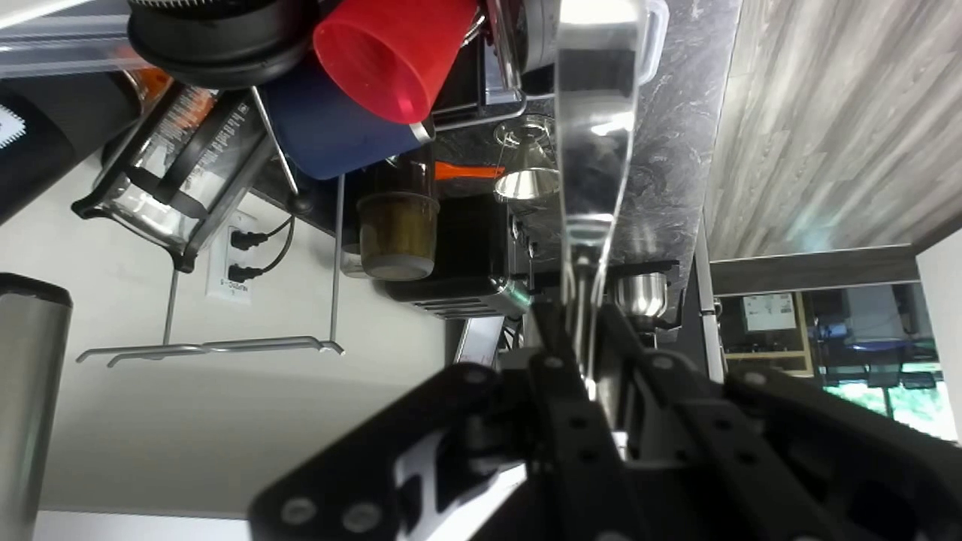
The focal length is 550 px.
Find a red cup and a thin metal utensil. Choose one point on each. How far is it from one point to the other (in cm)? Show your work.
Red cup: at (385, 40), depth ≈ 28.8 cm
Thin metal utensil: at (596, 70), depth ≈ 13.5 cm
Difference in the image plane ≈ 10.6 cm
Depth difference = 28.8 − 13.5 = 15.3 cm
Distance = √(difference in the image plane² + depth difference²) = √(10.6² + 15.3²) = 18.6 cm
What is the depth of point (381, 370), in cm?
101.4
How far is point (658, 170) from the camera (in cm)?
93.3
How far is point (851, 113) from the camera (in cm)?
250.6
